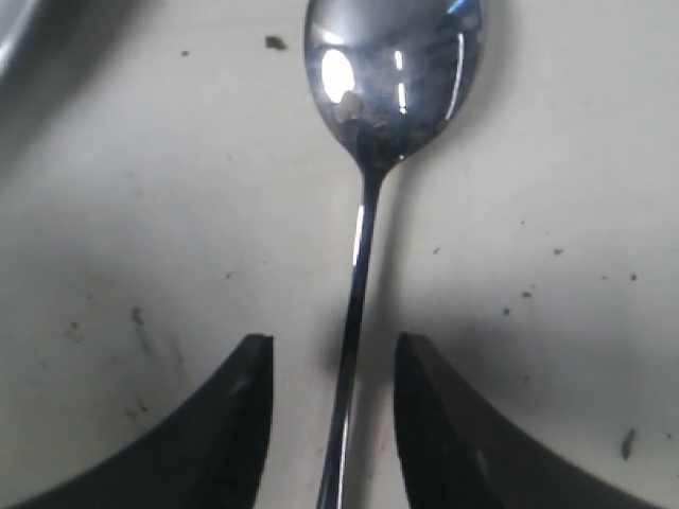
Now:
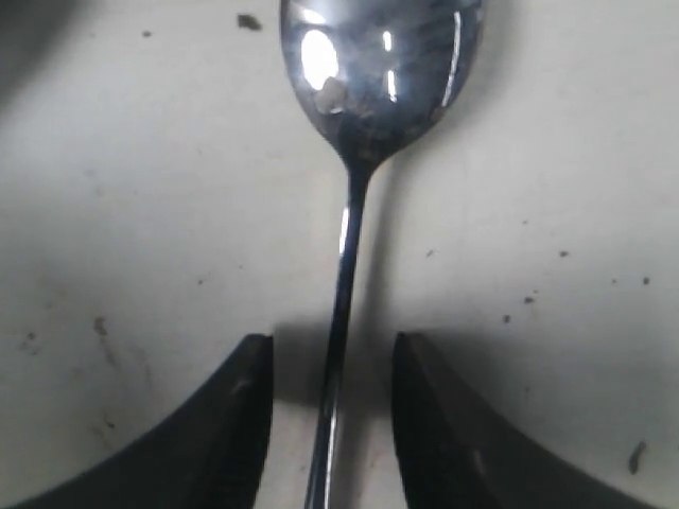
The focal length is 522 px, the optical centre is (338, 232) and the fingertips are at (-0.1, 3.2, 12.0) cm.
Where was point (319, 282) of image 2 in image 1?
[335, 276]
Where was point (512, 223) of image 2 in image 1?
[512, 222]
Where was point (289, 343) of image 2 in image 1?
[308, 330]
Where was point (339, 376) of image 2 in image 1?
[353, 361]
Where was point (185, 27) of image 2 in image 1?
[219, 47]
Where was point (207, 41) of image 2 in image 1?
[238, 60]
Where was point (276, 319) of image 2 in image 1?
[296, 311]
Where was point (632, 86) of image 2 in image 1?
[617, 99]
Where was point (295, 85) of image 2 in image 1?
[316, 98]
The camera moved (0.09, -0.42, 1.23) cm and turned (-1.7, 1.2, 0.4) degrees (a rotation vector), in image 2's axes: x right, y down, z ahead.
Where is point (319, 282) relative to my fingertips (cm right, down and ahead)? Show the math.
In image 1: (335, 276)
Lens distortion: small
Without the rotation = (335, 276) rotated by (1.7, -1.2, -0.4) degrees = (324, 261)
Shift in y = 261 − 282 = -21 px
Pixels from centre = 261 − 232 = 29 px
Depth = (focal length × move down − pixels from centre × move ahead) ÷ shift = (522 × (-0.42) − 29 × 1.23) ÷ (-21) = (-219.24 − 35.67) ÷ (-21) = -254.91 ÷ (-21) = 12.1 cm
Right of the camera = (x − centre x) × depth ÷ focal length = (319 − 338) × 12.1 ÷ 522 = -0.4 cm
Down from the camera = (y − centre y) × depth ÷ focal length = (282 − 232) × 12.1 ÷ 522 = 1.2 cm
From the fingertips = (right, down, depth) − fingertips = (-0.4, 1.2, 12.1) − (-0.1, 3.2, 12.0) = (-0.3, -2.0, 0.1) cm
Between the fingers? no
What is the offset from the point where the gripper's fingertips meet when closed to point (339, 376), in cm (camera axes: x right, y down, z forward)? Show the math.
In image 1: (353, 361)
Lens distortion: small
Without the rotation = (353, 361) rotated by (1.7, -1.2, -0.4) degrees = (343, 345)
Shift in y = 345 − 376 = -31 px
Pixels from centre = 345 − 232 = 113 px
Depth = (focal length × move down − pixels from centre × move ahead) ÷ shift = (522 × (-0.42) − 113 × 1.23) ÷ (-31) = (-219.24 − 138.99) ÷ (-31) = -358.23 ÷ (-31) = 11.6 cm
Right of the camera = (x − centre x) × depth ÷ focal length = (339 − 338) × 11.6 ÷ 522 = 0.0 cm
Down from the camera = (y − centre y) × depth ÷ focal length = (376 − 232) × 11.6 ÷ 522 = 3.2 cm
From the fingertips = (right, down, depth) − fingertips = (0.0, 3.2, 11.6) − (-0.1, 3.2, 12.0) = (0.1, 0.0, -0.4) cm
Between the fingers? yes
